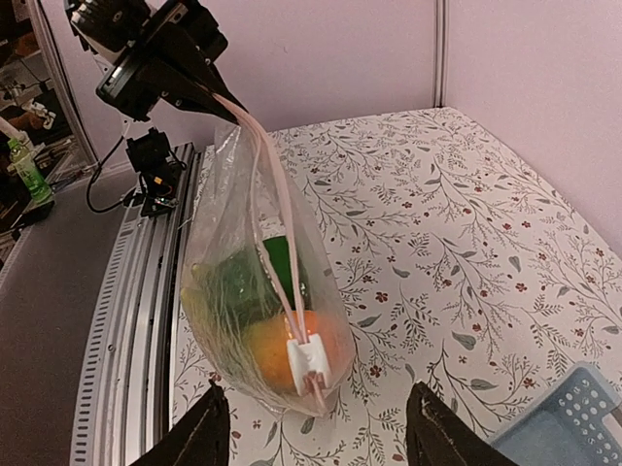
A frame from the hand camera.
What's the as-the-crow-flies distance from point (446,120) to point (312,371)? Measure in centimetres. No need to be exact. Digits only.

79

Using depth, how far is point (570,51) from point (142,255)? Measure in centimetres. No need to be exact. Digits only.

85

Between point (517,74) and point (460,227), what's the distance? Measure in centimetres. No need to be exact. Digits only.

39

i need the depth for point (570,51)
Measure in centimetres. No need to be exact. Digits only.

40

